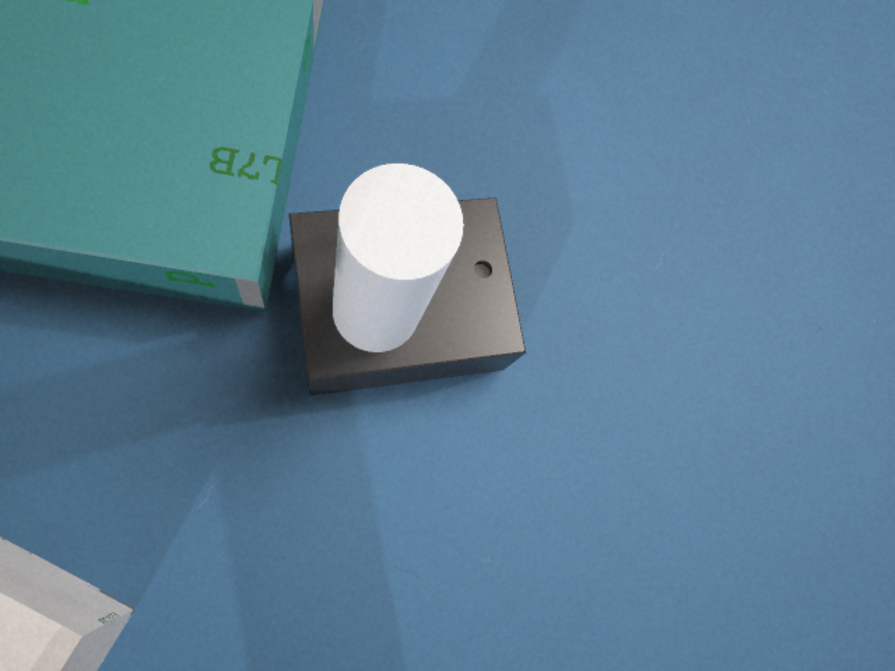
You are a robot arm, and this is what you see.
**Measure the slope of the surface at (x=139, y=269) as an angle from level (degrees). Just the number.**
89

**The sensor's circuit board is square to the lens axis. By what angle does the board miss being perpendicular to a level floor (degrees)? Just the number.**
72

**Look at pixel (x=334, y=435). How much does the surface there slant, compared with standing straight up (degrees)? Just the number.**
90

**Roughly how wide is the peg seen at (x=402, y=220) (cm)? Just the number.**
2.4

